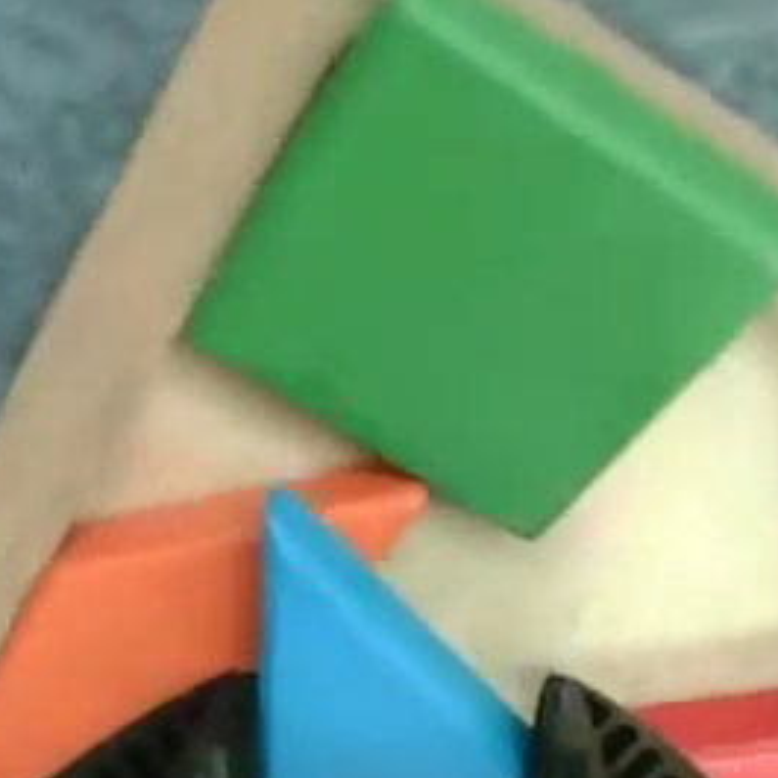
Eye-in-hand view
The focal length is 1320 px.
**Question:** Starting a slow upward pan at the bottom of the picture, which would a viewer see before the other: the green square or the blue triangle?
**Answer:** the blue triangle

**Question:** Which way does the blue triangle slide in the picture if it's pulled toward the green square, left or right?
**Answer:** right

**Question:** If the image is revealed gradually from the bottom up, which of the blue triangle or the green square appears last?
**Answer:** the green square

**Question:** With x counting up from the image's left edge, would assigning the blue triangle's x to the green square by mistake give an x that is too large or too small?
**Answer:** too small

